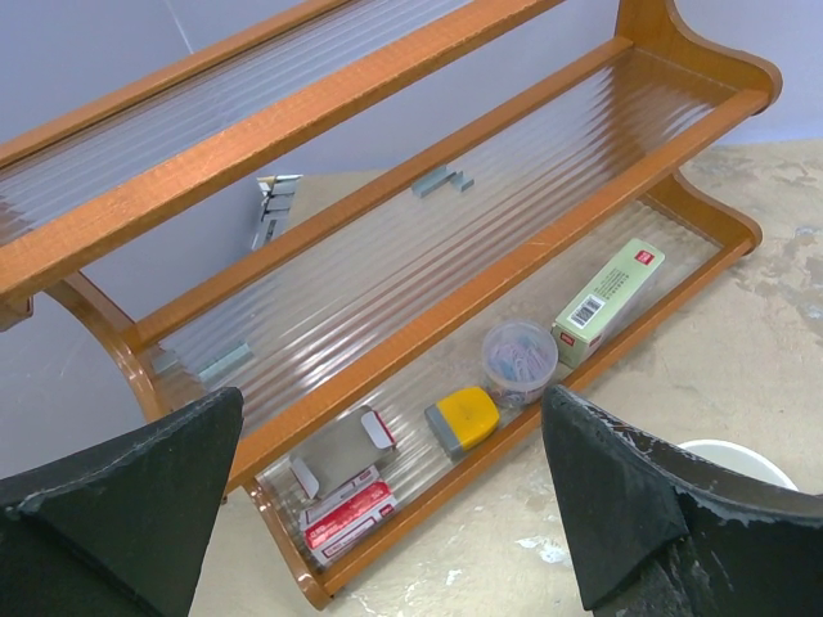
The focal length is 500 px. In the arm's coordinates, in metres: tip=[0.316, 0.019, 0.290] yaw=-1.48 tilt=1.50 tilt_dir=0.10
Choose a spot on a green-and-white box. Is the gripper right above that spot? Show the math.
Green-and-white box: at (596, 309)
Spot straight below the gripper: (462, 577)
Offset right in the picture ≈ 0.125 m
Offset up in the picture ≈ 0.180 m
Picture right, in the arm's axes = (cos(yaw), sin(yaw)) = (cos(-1.48), sin(-1.48)) = (0.091, -0.996)
Picture up, in the arm's axes = (-sin(yaw), cos(yaw)) = (0.996, 0.091)
Move = offset right * picture right + offset up * picture up = 0.125 * (0.091, -0.996) + 0.180 * (0.996, 0.091) = (0.191, -0.108) m
Target = tip + move = (0.316, 0.019) + (0.191, -0.108) = (0.507, -0.089) m
Distance to move = sqrt(0.191^2 + (-0.108)^2) = 0.219 m
Lined up (within 0.02 m)? 0.219 >= 0.02, so no
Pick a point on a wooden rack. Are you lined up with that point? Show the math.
Wooden rack: at (659, 93)
Spot straight below the gripper: (462, 577)
Offset right in the picture ≈ 0.193 m
Offset up in the picture ≈ 0.318 m
Picture right, in the arm's axes = (cos(yaw), sin(yaw)) = (cos(-1.48), sin(-1.48)) = (0.091, -0.996)
Picture up, in the arm's axes = (-sin(yaw), cos(yaw)) = (0.996, 0.091)
Move = offset right * picture right + offset up * picture up = 0.193 * (0.091, -0.996) + 0.318 * (0.996, 0.091) = (0.334, -0.163) m
Target = tip + move = (0.316, 0.019) + (0.334, -0.163) = (0.650, -0.144) m
Distance to move = sqrt(0.334^2 + (-0.163)^2) = 0.372 m
Lined up (within 0.02 m)? 0.372 >= 0.02, so no
